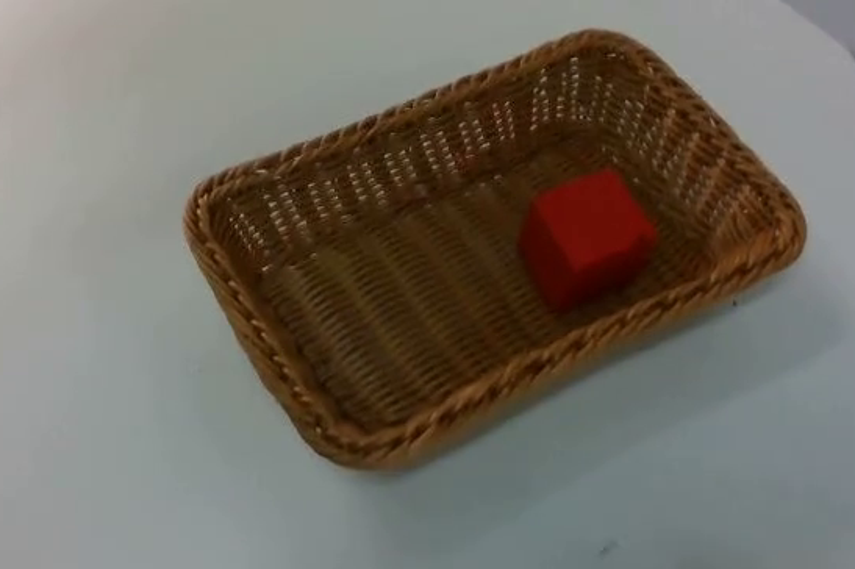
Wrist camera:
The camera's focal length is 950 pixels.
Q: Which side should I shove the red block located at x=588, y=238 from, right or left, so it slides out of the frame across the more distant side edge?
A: right
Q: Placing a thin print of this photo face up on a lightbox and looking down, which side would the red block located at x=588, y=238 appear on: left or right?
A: right
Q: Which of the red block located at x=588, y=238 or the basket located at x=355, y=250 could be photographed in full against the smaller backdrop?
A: the red block
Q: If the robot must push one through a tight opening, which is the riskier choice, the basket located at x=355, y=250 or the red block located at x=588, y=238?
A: the basket
